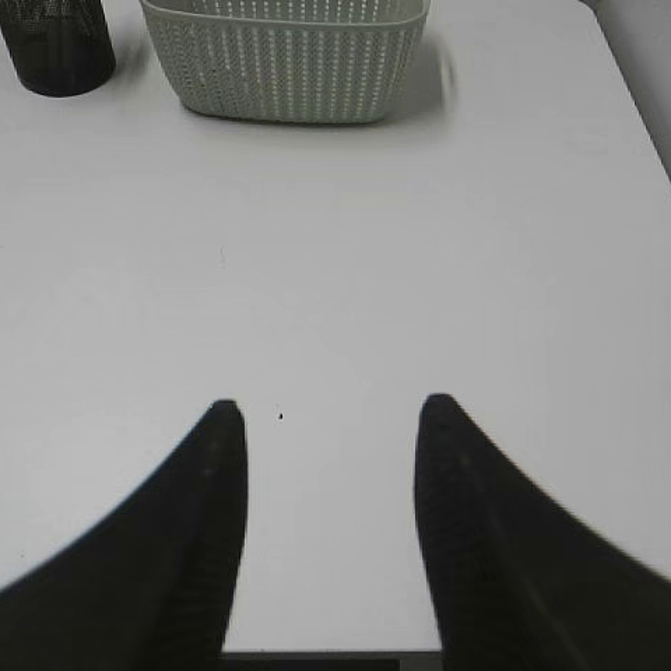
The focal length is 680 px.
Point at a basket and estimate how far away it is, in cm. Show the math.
Location: (304, 62)
Opposite edges: (161, 61), (410, 61)
Size in the image = 410 − 161 = 249 px
Real size ≈ 17.3 cm
Distance = focal length × real size ÷ size in the image = 680 × 17.3 ÷ 249 = 47.2 cm
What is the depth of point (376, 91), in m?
0.490
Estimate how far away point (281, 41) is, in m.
0.452
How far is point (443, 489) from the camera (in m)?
0.100
